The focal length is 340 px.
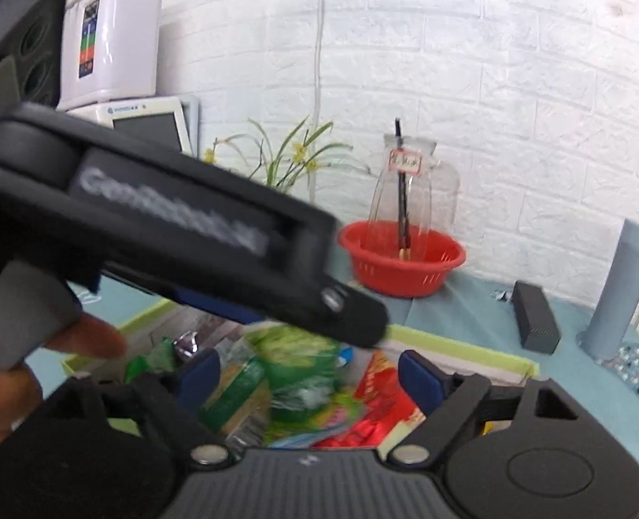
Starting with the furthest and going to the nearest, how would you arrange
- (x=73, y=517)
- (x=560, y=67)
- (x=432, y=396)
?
1. (x=560, y=67)
2. (x=432, y=396)
3. (x=73, y=517)

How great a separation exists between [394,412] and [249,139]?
620mm

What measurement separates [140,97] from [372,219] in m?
0.557

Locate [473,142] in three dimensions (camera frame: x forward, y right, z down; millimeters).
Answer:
(482, 244, -188)

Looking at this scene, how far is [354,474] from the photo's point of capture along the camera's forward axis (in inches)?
1.99

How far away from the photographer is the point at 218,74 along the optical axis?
2.098 feet

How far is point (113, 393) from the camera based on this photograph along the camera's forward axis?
0.075 m

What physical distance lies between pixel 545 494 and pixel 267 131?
2.239ft

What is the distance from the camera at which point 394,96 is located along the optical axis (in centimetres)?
51.3

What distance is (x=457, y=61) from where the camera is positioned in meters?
0.444

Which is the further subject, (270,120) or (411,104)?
(270,120)

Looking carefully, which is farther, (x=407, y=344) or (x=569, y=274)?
(x=569, y=274)

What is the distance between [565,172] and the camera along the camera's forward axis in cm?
42.3

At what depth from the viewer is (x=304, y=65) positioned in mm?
557

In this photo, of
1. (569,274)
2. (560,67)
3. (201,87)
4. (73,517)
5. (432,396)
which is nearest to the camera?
(73,517)

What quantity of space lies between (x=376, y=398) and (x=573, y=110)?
0.519 m

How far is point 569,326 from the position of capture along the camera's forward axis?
40.5 centimetres

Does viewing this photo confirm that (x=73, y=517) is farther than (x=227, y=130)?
No

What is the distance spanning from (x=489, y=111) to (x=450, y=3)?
19.6 cm

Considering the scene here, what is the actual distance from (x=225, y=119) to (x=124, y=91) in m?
0.233

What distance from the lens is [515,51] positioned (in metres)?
0.393

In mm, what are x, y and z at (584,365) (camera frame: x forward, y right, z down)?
(321, 338, 130)

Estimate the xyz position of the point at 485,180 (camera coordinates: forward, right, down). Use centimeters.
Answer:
(49.3, 26.7, -12.9)
